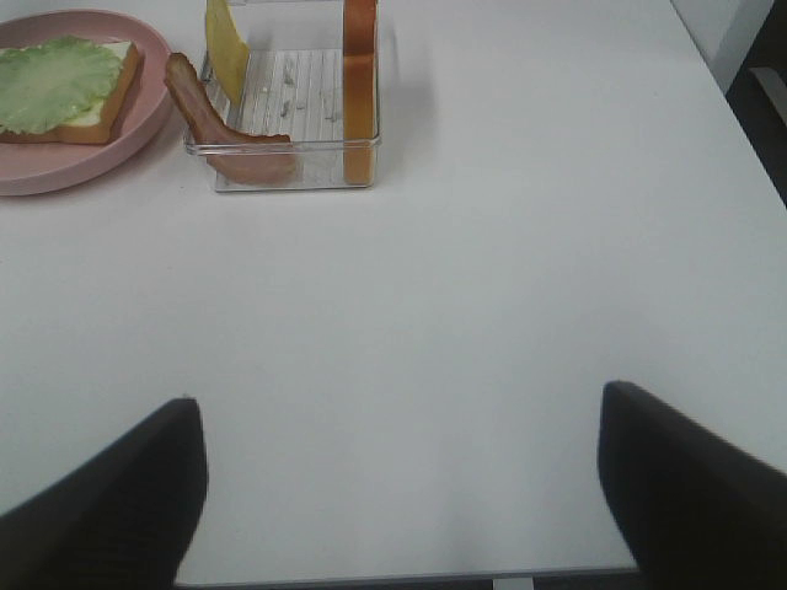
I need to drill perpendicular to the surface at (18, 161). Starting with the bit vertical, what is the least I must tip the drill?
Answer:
Approximately 1°.
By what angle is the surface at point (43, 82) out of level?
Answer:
Approximately 3°.
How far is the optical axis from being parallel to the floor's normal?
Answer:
Approximately 33°.
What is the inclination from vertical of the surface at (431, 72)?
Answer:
Approximately 90°.
